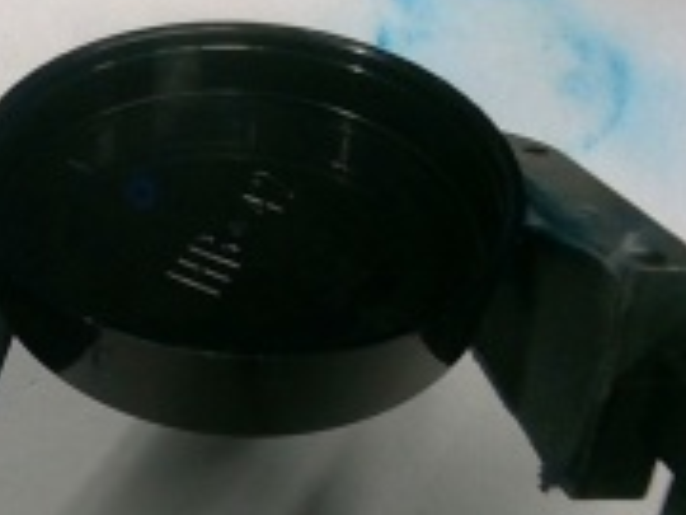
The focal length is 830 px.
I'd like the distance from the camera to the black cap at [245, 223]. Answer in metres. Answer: approx. 0.102 metres
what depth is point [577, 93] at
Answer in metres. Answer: approx. 0.161 metres
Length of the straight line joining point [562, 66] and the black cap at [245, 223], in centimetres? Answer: approx. 8.6 centimetres
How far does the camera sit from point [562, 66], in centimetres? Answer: approx. 16.3 centimetres
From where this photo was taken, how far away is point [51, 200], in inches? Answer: approx. 3.8 inches
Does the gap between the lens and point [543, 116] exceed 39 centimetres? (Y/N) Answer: N
